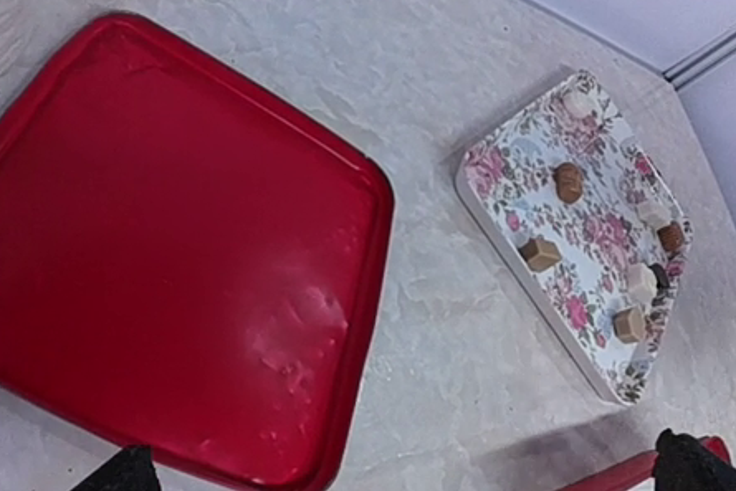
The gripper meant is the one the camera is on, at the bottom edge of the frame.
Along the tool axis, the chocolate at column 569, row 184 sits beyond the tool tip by 0.34 m.
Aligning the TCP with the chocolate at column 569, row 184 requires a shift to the right.
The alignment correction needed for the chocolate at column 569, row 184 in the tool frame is 0.13 m right and 0.10 m down.
